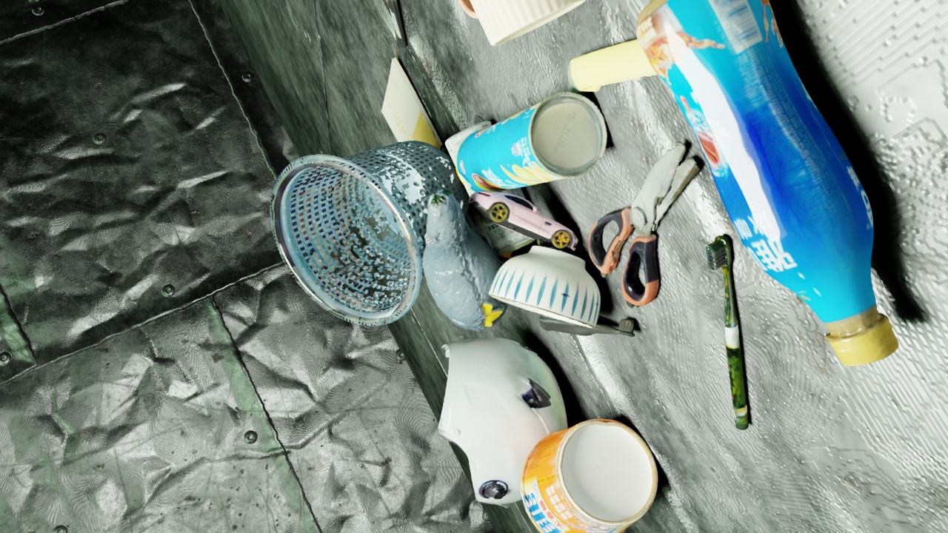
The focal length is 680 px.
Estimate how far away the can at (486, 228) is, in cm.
78.0
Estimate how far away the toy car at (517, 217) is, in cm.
70.0
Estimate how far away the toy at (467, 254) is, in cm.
80.4
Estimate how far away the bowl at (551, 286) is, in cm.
71.3
